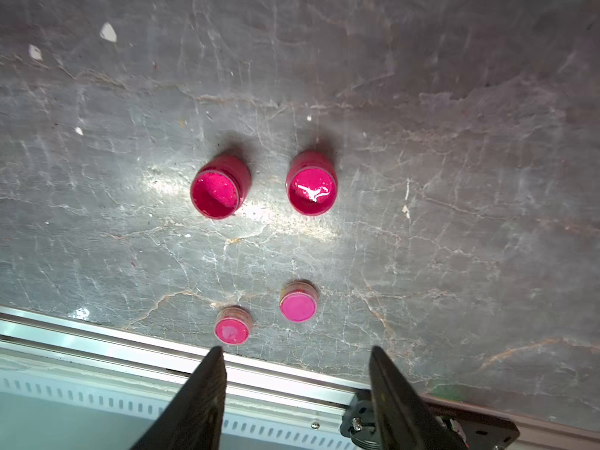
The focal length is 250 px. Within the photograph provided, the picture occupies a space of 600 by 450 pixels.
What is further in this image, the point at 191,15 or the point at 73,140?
the point at 73,140

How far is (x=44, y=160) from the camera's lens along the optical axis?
17.7cm

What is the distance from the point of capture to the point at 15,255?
0.21 metres

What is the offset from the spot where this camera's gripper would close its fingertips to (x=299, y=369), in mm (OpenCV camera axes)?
(-1, 93, 174)

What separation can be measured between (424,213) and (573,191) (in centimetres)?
10.5

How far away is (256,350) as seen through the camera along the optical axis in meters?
0.26

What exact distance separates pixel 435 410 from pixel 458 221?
0.730 feet

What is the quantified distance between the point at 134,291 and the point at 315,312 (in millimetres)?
165

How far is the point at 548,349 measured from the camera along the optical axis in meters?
0.25

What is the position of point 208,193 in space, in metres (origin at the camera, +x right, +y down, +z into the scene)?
(-0.057, -0.019, 0.158)

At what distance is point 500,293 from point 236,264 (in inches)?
9.11

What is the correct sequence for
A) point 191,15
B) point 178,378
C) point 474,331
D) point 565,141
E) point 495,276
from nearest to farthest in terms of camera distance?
point 191,15
point 565,141
point 495,276
point 474,331
point 178,378

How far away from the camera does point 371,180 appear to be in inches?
7.16

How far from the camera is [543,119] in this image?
0.535 feet

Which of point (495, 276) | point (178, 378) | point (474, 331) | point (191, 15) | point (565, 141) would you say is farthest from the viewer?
point (178, 378)

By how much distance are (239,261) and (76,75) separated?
15.6 cm

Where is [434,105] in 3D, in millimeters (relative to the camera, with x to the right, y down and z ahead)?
(86, -71, 160)

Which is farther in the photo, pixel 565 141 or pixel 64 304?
pixel 64 304

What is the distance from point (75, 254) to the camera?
211 millimetres

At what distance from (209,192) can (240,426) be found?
29.2 centimetres

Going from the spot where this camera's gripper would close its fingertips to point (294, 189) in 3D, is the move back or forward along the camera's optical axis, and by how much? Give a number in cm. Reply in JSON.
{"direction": "forward", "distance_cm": 5.9}

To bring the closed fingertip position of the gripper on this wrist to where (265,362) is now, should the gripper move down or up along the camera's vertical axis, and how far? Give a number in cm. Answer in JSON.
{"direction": "down", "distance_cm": 8.4}

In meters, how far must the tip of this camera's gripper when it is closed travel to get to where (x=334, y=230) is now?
0.12

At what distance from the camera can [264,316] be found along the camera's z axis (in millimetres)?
239

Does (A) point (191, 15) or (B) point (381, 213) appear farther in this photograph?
(B) point (381, 213)

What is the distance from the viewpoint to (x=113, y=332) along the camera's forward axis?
249 millimetres

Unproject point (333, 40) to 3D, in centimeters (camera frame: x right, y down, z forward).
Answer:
(2.0, -10.1, 14.6)
